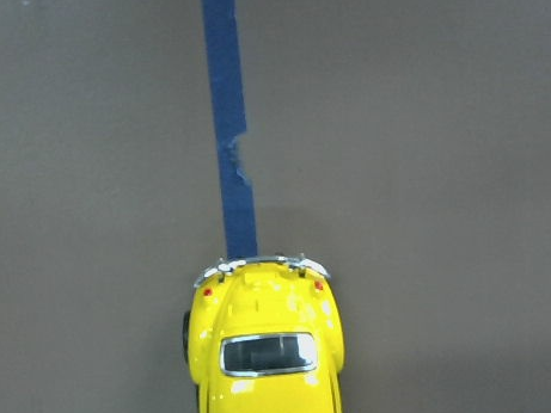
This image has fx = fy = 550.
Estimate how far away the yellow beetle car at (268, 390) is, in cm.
16.0
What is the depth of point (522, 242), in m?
0.181
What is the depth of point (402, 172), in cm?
17.7
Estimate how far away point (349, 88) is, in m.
0.173
